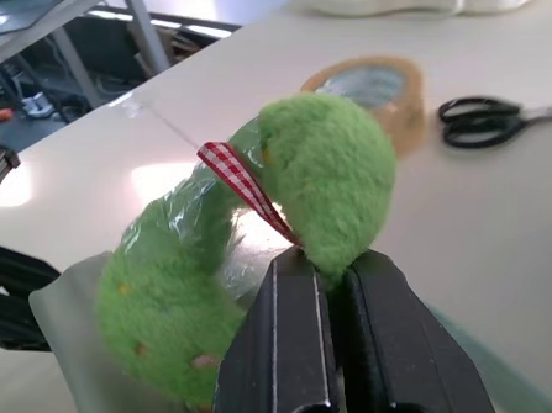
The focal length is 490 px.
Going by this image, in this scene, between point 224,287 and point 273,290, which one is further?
point 224,287

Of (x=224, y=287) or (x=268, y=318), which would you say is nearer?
(x=268, y=318)

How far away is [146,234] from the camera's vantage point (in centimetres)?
11.3

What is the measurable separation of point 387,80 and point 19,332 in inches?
12.64

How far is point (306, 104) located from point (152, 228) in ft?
0.15

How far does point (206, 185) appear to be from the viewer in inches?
4.28

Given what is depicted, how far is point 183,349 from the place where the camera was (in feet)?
0.34

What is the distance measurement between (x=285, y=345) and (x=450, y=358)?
0.071ft

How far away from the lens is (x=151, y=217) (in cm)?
11.5

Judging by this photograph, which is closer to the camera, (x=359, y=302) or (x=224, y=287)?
(x=359, y=302)

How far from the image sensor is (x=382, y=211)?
0.295 ft

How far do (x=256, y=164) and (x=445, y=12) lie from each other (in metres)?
0.49

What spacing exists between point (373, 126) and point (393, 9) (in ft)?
1.64

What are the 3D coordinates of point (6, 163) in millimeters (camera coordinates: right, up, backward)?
(-105, 17, -190)

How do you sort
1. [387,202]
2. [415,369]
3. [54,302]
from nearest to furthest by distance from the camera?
[415,369]
[387,202]
[54,302]

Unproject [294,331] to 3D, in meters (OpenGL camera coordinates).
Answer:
(0.002, -0.017, -0.064)

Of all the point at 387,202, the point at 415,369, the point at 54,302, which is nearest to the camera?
the point at 415,369

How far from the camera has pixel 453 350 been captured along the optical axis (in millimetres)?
64

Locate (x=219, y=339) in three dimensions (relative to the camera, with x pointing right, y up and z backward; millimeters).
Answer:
(-12, -28, -102)

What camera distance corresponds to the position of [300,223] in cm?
9.0

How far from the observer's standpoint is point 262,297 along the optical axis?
0.237 feet

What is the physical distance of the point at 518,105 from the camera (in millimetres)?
366
